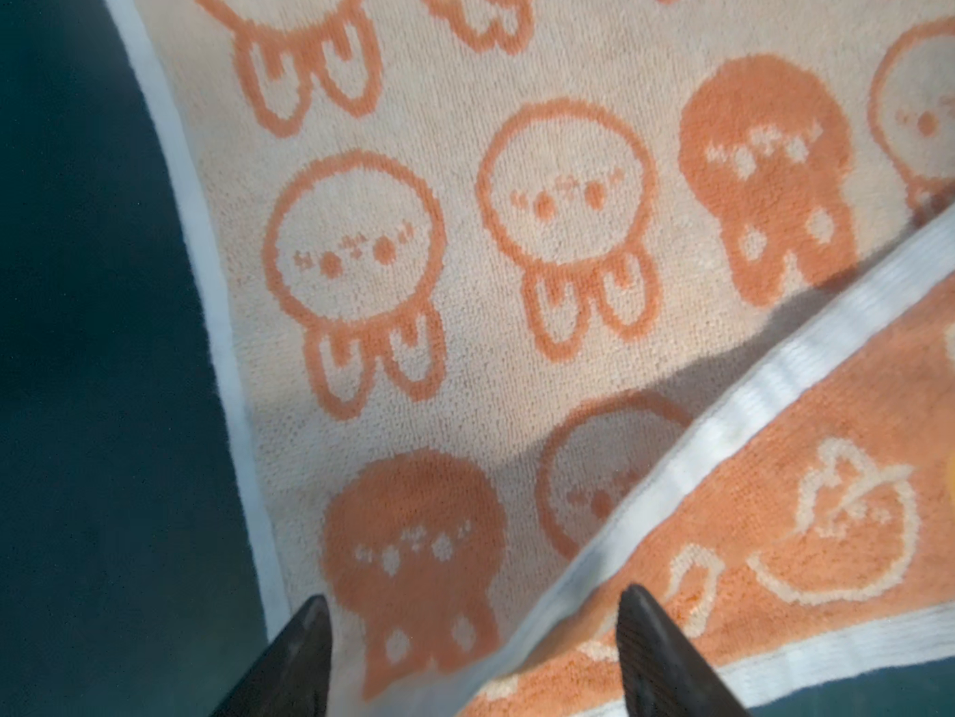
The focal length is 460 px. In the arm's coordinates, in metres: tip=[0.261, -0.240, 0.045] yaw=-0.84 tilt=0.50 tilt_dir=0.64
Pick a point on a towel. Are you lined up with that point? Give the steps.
Towel: pixel (550, 139)
Going straight down, the gripper lands at: (461, 547)
Gap right in the image ≈ 0.023 m
Gap up in the image ≈ 0.102 m
Image right, in the arm's axes = (cos(yaw), sin(yaw)) = (cos(-0.84), sin(-0.84)) = (0.667, -0.745)
Image up, in the arm's axes = (-sin(yaw), cos(yaw)) = (0.745, 0.667)
Move = gap right · image right + gap up · image up = 0.023 · (0.667, -0.745) + 0.102 · (0.745, 0.667) = (0.091, 0.051) m
Target = tip + move = (0.261, -0.240) + (0.091, 0.051) = (0.352, -0.189) m
Length of the move = √(0.091² + 0.051²) = 0.104 m
Lined up (within 0.02 m)? 0.104 ≥ 0.02, so no
